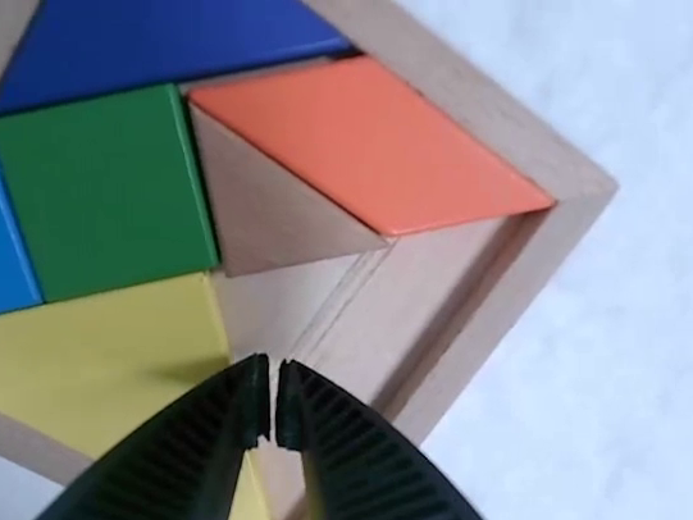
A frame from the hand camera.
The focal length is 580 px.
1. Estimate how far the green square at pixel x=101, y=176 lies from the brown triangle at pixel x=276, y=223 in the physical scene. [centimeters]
3.5 centimeters
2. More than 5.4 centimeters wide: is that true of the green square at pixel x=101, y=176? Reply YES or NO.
NO
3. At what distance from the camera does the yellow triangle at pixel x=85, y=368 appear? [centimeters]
12.5 centimeters
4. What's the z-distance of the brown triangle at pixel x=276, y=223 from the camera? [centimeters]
11.8 centimeters
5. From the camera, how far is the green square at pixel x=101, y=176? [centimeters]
11.3 centimeters
